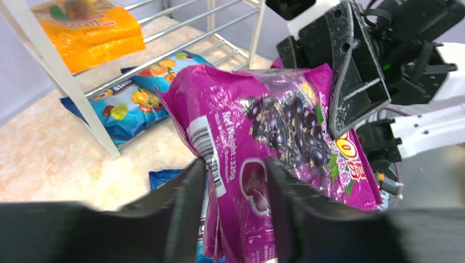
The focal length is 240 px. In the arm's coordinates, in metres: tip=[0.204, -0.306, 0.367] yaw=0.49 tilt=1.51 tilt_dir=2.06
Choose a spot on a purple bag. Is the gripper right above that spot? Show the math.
Purple bag: pixel (249, 116)
Going straight down, the gripper lands at: (236, 162)
Gap right in the image ≈ 0.006 m
Gap up in the image ≈ 0.022 m
Image right, in the arm's axes = (cos(yaw), sin(yaw)) = (cos(0.49), sin(0.49)) = (0.882, 0.471)
Image up, in the arm's axes = (-sin(yaw), cos(yaw)) = (-0.471, 0.882)
Move = gap right · image right + gap up · image up = 0.006 · (0.882, 0.471) + 0.022 · (-0.471, 0.882) = (-0.005, 0.022) m
Goal = tip + move = (0.204, -0.306) + (-0.005, 0.022) = (0.199, -0.284) m
Distance to move = √((-0.005)² + 0.022²) = 0.023 m
Lined up (within 0.02 m)? 0.023 ≥ 0.02, so no
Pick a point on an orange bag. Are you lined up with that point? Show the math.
Orange bag: pixel (91, 27)
Going straight down, the gripper lands at: (236, 162)
Gap right in the image ≈ -0.211 m
Gap up in the image ≈ 0.257 m
Image right, in the arm's axes = (cos(yaw), sin(yaw)) = (cos(0.49), sin(0.49)) = (0.882, 0.471)
Image up, in the arm's axes = (-sin(yaw), cos(yaw)) = (-0.471, 0.882)
Move = gap right · image right + gap up · image up = -0.211 · (0.882, 0.471) + 0.257 · (-0.471, 0.882) = (-0.307, 0.127) m
Goal = tip + move = (0.204, -0.306) + (-0.307, 0.127) = (-0.103, -0.179) m
Distance to move = √((-0.307)² + 0.127²) = 0.332 m
Lined up (within 0.02 m)? 0.332 ≥ 0.02, so no
